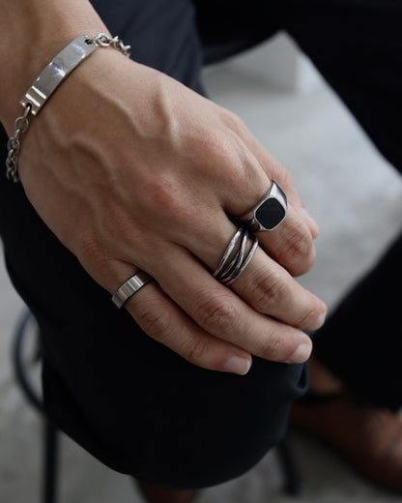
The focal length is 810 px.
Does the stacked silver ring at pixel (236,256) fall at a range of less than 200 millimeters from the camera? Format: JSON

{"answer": false}

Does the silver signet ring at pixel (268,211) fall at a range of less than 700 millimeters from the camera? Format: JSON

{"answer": true}

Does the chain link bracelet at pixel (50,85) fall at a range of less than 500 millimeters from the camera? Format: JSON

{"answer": true}

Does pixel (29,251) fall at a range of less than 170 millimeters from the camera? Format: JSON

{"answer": false}

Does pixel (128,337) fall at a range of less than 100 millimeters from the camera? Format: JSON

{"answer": false}

